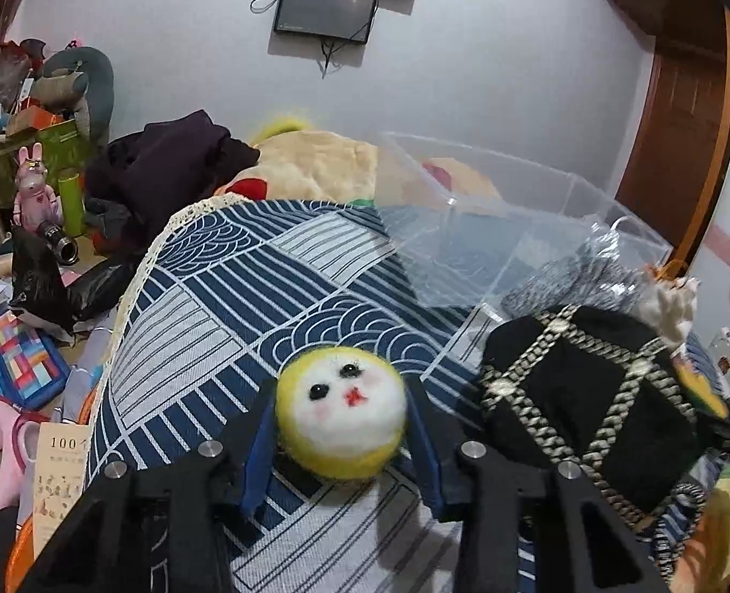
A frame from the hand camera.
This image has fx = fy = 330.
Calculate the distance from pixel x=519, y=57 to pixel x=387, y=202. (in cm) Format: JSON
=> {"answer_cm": 174}
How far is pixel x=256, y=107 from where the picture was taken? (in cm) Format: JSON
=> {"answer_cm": 125}
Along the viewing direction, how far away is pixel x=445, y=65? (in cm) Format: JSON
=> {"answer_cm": 127}
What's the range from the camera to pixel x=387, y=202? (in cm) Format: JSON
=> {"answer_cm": 26}
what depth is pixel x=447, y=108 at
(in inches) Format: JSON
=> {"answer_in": 56}
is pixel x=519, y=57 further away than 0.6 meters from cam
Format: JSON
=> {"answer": true}
